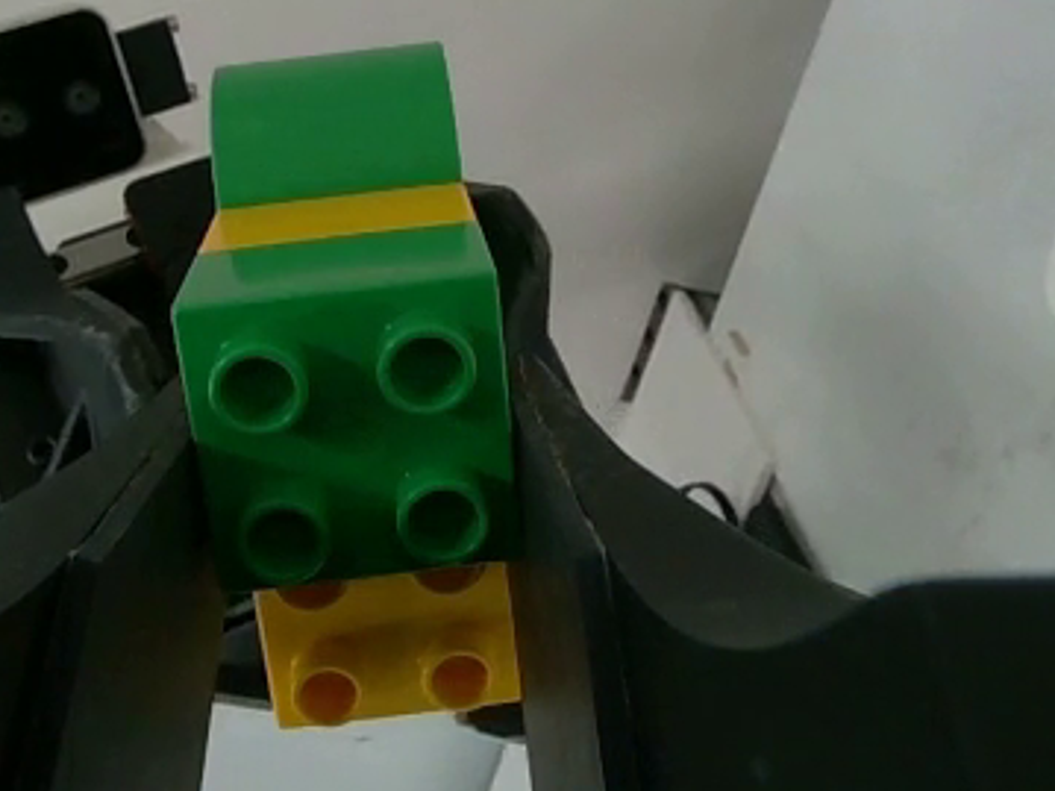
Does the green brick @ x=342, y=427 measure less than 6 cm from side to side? yes
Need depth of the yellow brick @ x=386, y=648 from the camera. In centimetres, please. The yellow brick @ x=386, y=648 sits about 13.5 cm away.
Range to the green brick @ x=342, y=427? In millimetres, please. The camera is 115 mm from the green brick @ x=342, y=427.
